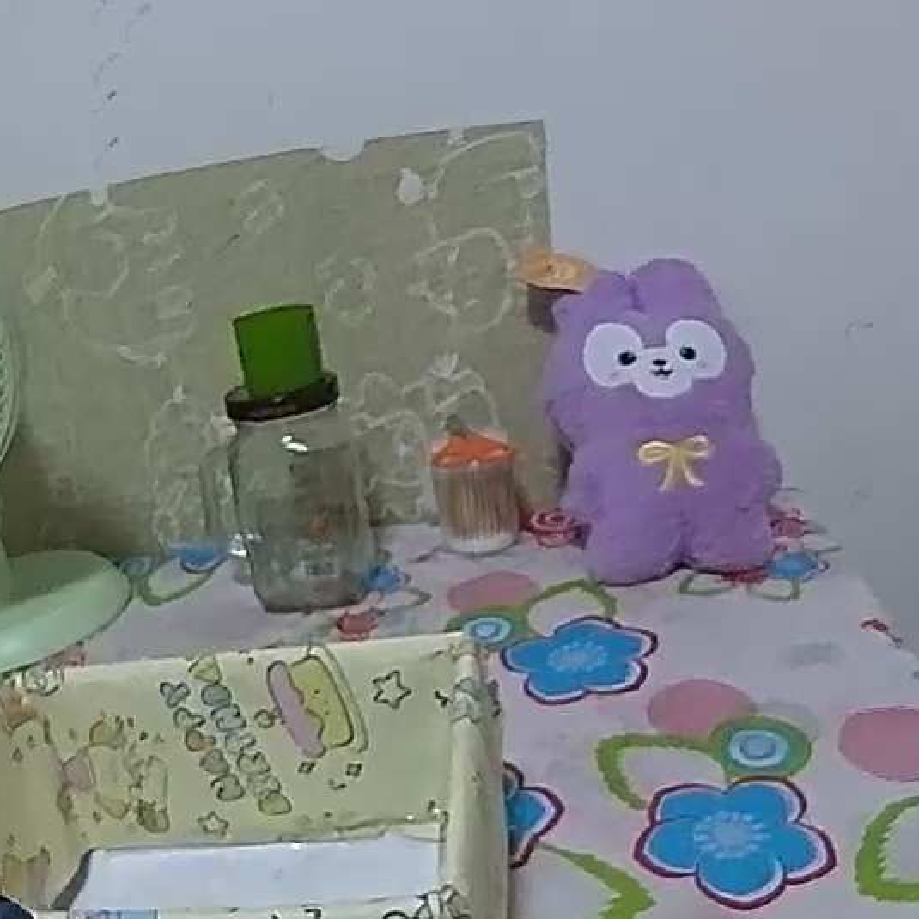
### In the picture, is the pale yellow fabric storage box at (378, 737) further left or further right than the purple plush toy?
left

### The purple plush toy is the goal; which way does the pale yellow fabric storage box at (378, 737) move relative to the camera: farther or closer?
farther

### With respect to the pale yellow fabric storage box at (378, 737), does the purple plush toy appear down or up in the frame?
up

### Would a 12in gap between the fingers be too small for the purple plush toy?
no

